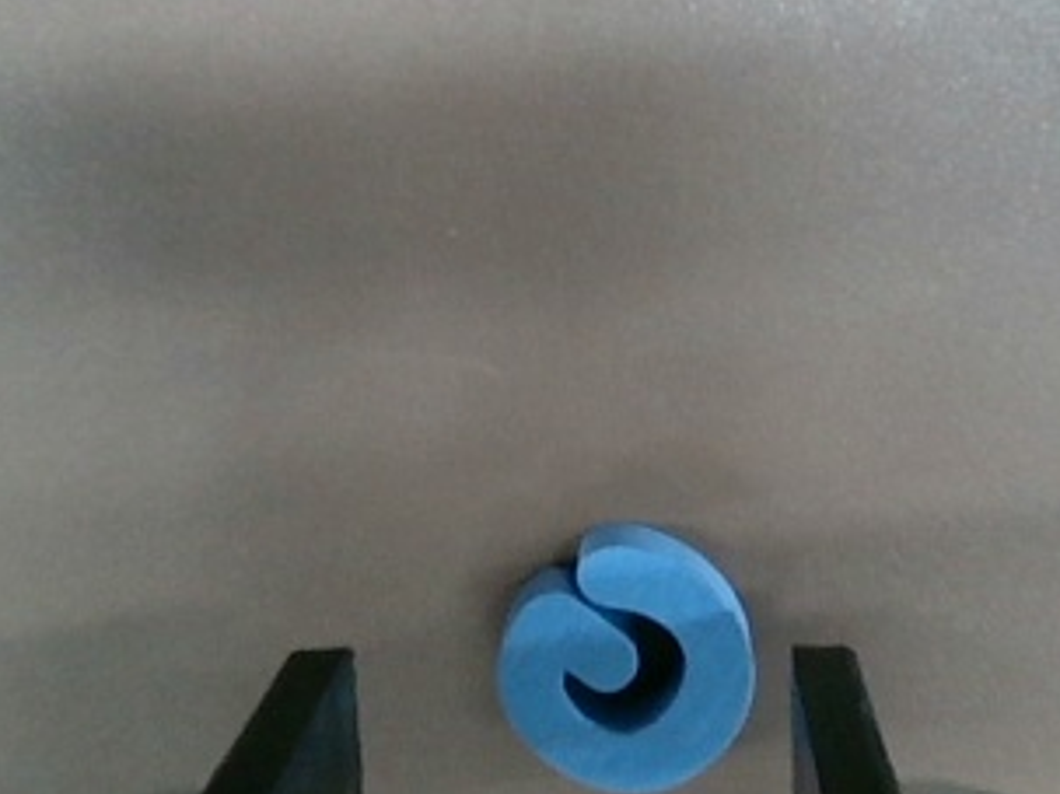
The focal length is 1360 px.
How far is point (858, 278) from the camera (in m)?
0.17
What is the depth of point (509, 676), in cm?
16.9
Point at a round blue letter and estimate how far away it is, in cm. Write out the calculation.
Location: (617, 659)
Opposite edges: (539, 572), (722, 755)
Size in pixels = sqrt((722 - 539)^2 + (755 - 572)^2) = 259 px
Real size ≈ 3.2 cm
Distance from the camera = focal length * real size / size in pixels = 1360 * 3.2 / 259 = 16.8 cm
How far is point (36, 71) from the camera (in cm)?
16.8
